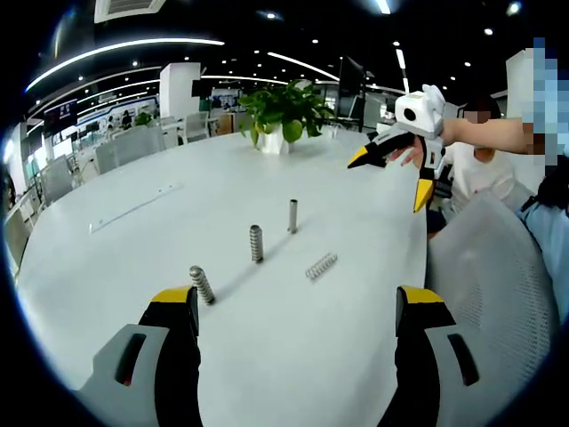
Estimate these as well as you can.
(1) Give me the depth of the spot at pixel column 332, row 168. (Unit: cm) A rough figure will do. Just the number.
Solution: 62
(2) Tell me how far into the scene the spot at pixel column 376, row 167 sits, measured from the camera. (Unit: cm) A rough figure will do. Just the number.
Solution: 67
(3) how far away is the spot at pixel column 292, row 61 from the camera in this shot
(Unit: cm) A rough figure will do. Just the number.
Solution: 471
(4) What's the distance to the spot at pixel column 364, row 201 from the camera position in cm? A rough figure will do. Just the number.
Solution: 43
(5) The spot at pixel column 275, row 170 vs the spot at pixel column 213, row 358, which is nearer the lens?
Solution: spot at pixel column 213, row 358
